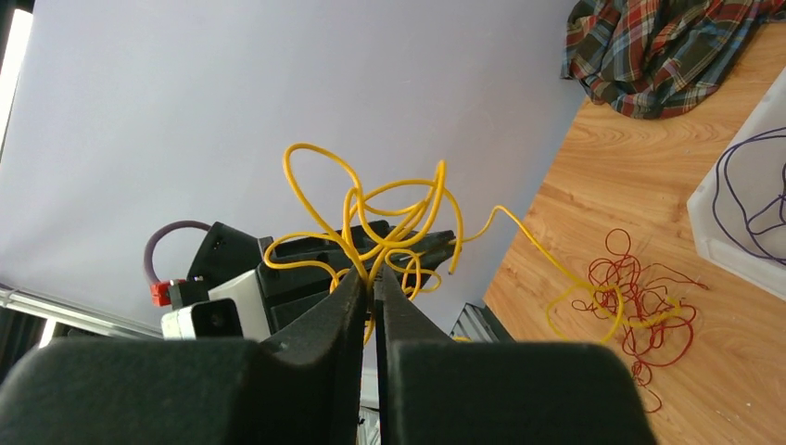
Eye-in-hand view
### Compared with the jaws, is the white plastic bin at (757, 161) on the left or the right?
right

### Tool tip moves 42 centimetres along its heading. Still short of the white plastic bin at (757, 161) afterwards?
no

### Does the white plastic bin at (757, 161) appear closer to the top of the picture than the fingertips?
yes

